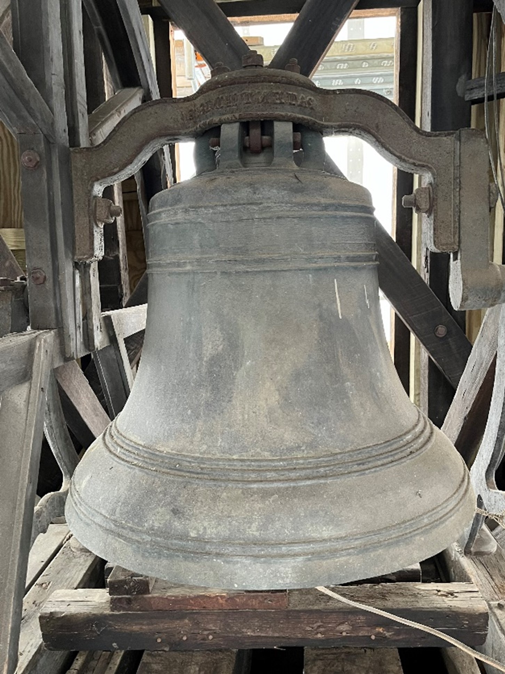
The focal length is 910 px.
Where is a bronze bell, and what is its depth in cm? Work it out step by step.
Position in the image: (268, 391)
Edge pixels: (264, 125), (274, 587)
Span in the image = √((274 - 264)² + (587 - 125)²) = 462 px
Actual span ≈ 87.1 cm
Depth = focal length × actual span / span in the image = 910 × 87.1 / 462 = 171.6 cm
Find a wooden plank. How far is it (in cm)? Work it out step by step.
Position in the image: (269, 627)
Edge pixels: (43, 627), (485, 613)
Span in the image = √((485 - 43)² + (627 - 613)²) = 442 px
Actual span ≈ 103.5 cm
Depth = focal length × actual span / span in the image = 910 × 103.5 / 442 = 213.1 cm
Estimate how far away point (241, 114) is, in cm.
173.1
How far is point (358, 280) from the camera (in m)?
1.803
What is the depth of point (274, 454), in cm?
165.8
